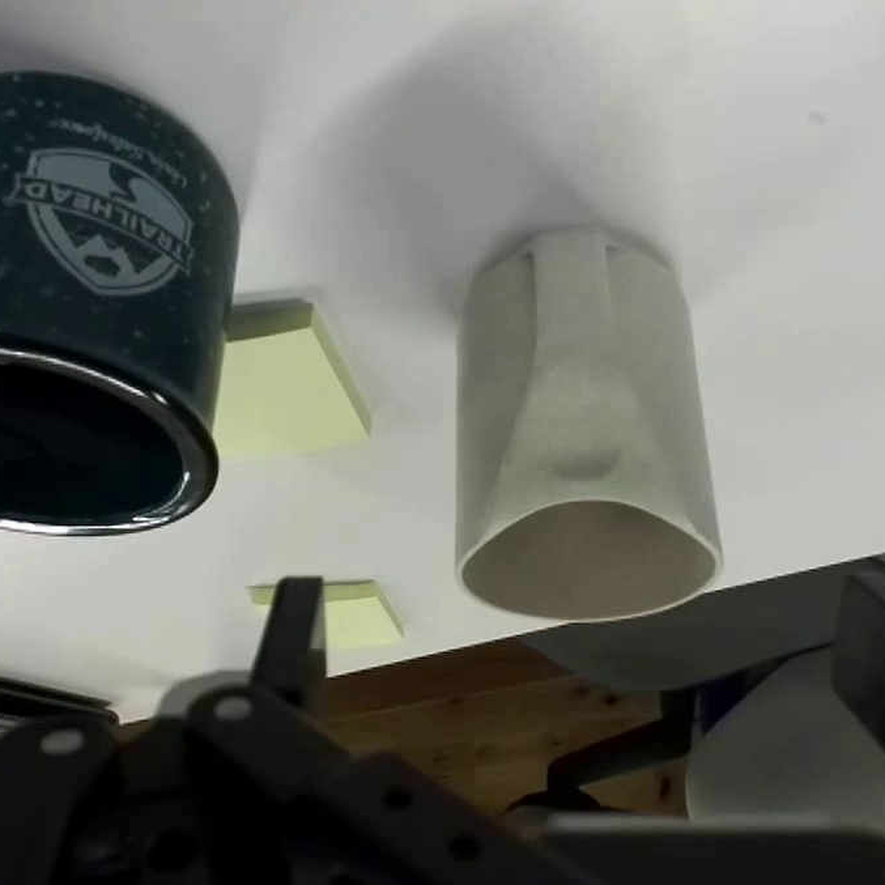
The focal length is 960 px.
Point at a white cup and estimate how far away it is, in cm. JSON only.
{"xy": [590, 540], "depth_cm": 32.1}
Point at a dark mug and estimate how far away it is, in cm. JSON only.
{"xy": [9, 348], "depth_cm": 21.2}
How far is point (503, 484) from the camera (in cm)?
26.5
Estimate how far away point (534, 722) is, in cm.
196.3
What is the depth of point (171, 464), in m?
0.264
